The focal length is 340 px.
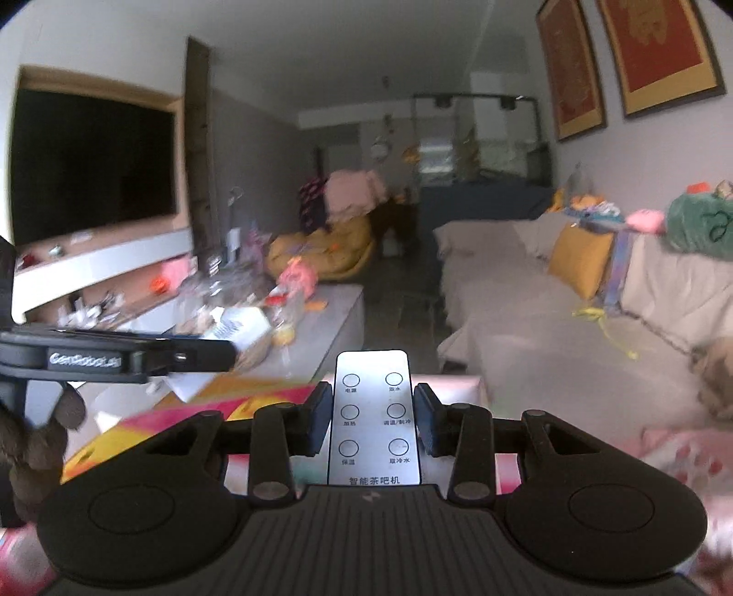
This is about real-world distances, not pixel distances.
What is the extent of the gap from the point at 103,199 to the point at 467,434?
2596 mm

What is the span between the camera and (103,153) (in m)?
1.629

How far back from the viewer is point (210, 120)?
2.720 meters

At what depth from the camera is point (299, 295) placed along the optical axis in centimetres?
118.3

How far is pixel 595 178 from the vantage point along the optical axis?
4.845 ft

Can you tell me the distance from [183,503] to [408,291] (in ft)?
7.221

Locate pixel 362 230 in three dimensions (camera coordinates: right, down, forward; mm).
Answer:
(-62, -578, 2426)

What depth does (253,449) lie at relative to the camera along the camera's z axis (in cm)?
6.9

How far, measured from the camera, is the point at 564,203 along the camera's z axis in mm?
1740

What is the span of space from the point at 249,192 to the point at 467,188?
2.673 metres

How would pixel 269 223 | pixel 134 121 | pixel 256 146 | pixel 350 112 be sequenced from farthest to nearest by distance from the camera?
pixel 350 112, pixel 269 223, pixel 256 146, pixel 134 121

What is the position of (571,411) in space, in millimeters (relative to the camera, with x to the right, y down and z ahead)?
(348, 175, 504)

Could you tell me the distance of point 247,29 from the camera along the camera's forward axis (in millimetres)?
2188

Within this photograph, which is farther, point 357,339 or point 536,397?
point 357,339

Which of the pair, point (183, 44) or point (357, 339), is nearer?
point (357, 339)

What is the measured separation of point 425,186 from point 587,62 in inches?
54.17

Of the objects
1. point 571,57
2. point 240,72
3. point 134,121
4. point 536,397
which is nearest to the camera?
point 536,397

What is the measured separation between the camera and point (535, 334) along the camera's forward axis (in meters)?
0.836

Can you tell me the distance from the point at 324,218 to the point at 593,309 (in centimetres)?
215.1

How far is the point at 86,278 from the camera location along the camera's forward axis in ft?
5.348

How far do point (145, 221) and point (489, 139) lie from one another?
8.959 feet

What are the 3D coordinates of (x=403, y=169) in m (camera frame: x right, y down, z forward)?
(0.537, -2.288, 5.234)

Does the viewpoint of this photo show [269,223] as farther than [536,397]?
Yes
